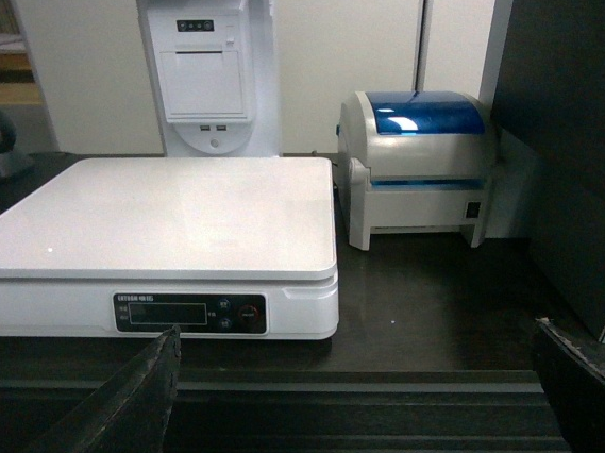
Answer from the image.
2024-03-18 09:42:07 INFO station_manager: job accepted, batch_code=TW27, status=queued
Input: What distance is the blue lid @ 419,167 from the camera at? In centimetres, please.
Output: 49.2 cm
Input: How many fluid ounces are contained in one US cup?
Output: One US cup contains eight US fluid ounces.
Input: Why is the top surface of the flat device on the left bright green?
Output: The top surface of that device is white, not bright green.
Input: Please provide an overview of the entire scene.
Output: A flat white device with a dark display panel on its front stands on a dark surface at the left, and a white machine with a translucent blue cover stands farther back to the right. Behind the flat device, a white unit with a square panel is mounted against a pale background. Dark gripper fingers are visible at the lower left and right edges of the view.
Input: Measure the straight-line distance from the point at 62,374 to the point at 170,350. In centimetres, please.
Output: 35.0 cm
Input: Report the point-to-point distance between the point at 98,303 and the blue lid @ 419,167. In centimetres, please.
Output: 35.8 cm
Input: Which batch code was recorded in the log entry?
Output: The recorded batch code was TW27.
Input: please estimate depth for the point at 598,388
In centimetres, please.
Output: 7.6 cm
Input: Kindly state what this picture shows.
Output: The picture shows a flat white device with a front display panel, a white machine with a blue translucent cover, and a white upright unit behind them, seen from between dark gripper fingers.
